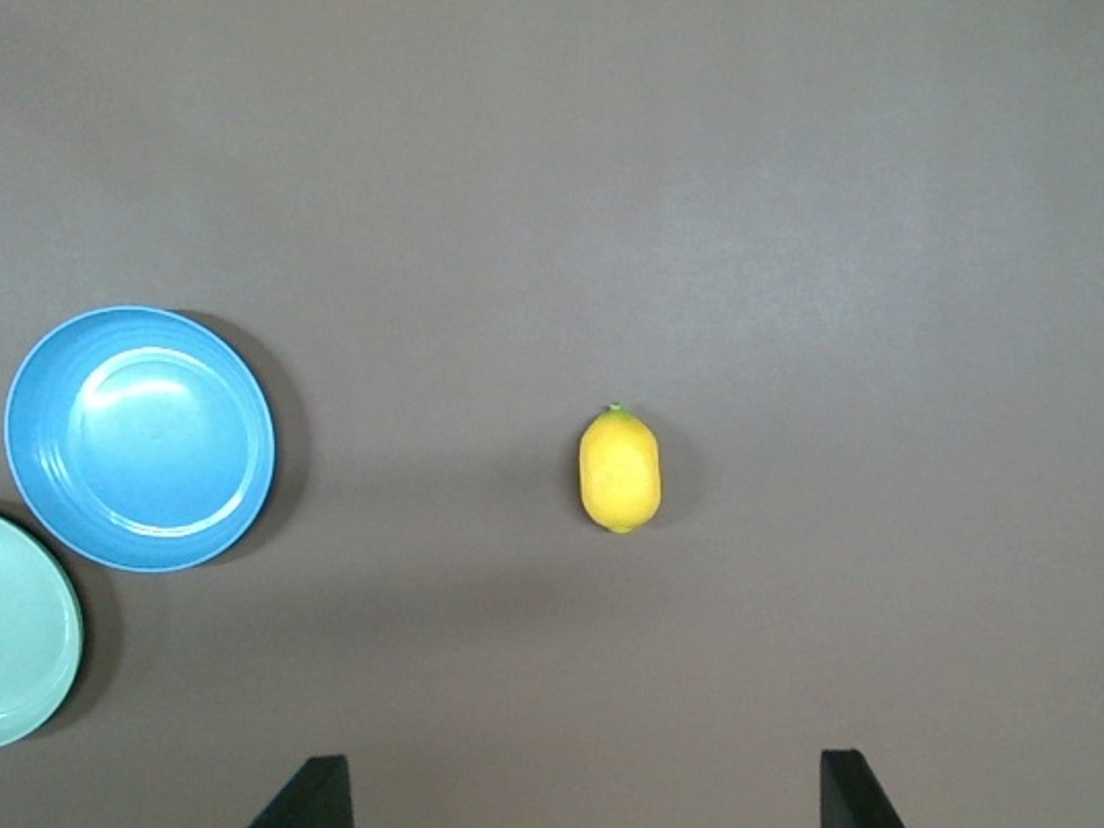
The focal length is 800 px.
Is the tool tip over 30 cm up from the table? Yes.
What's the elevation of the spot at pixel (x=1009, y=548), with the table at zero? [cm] Its height is 0.0 cm.
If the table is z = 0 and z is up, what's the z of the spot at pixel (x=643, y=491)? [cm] It's 5.4 cm up.
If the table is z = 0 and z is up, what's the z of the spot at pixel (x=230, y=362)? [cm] Its height is 1.5 cm.
